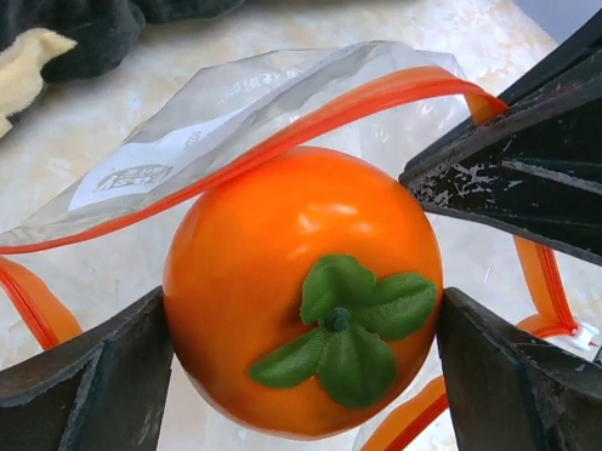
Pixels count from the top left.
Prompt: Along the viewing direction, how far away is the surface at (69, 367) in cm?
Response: Roughly 8.6 centimeters

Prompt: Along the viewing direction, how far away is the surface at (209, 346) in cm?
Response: Roughly 11.7 centimeters

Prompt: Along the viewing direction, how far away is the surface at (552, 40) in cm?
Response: Roughly 59.7 centimeters

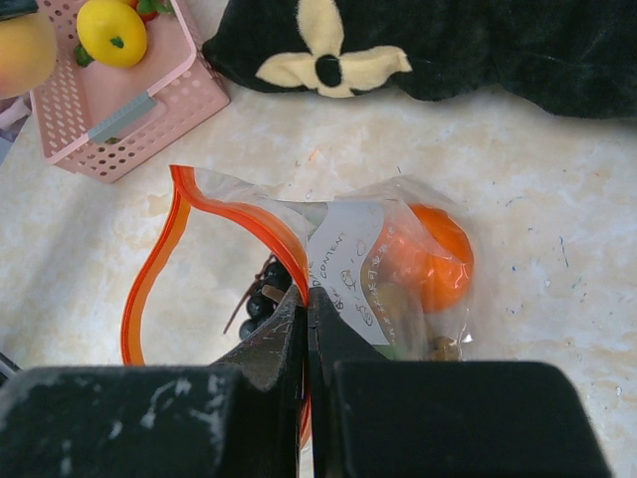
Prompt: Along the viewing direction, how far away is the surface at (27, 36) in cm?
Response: Roughly 28.0 centimeters

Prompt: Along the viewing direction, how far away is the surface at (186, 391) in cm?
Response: Roughly 3.3 centimeters

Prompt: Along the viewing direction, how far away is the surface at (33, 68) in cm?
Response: Roughly 29.5 centimeters

